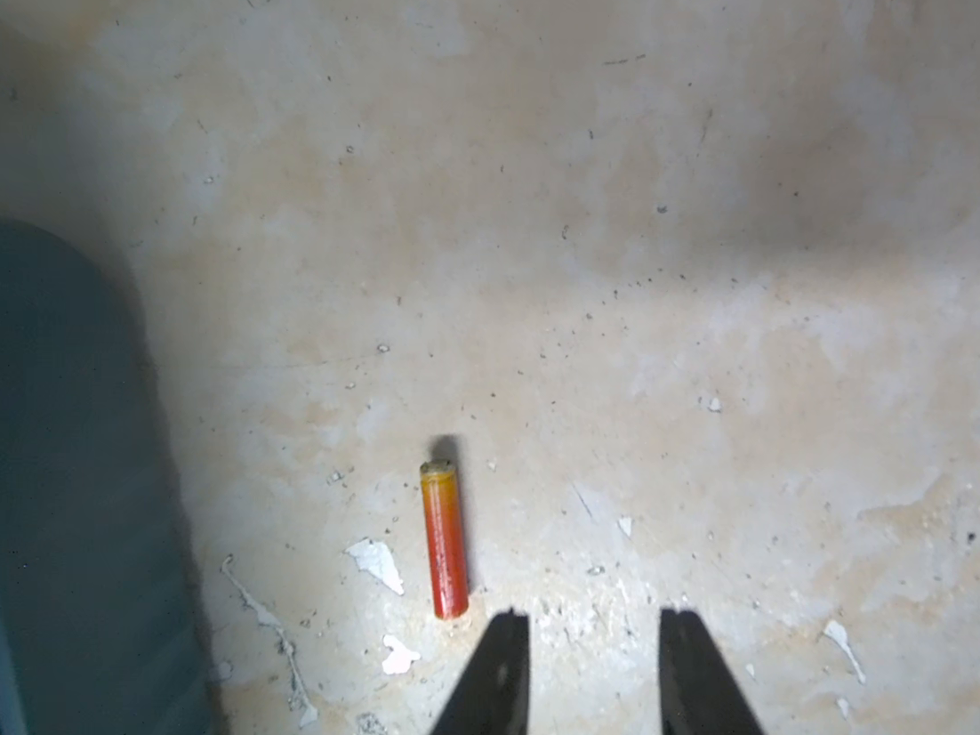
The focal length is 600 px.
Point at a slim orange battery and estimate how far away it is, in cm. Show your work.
Pixel: (439, 489)
Opposite edges: (437, 460), (453, 618)
Size in the image = sqrt((453 - 437)**2 + (618 - 460)**2) = 159 px
True size ~ 4.4 cm
Distance from the camera = focal length * true size / size in the image = 600 * 4.4 / 159 = 16.6 cm
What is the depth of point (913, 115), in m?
0.170
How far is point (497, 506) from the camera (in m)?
0.182
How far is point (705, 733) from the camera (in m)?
0.067
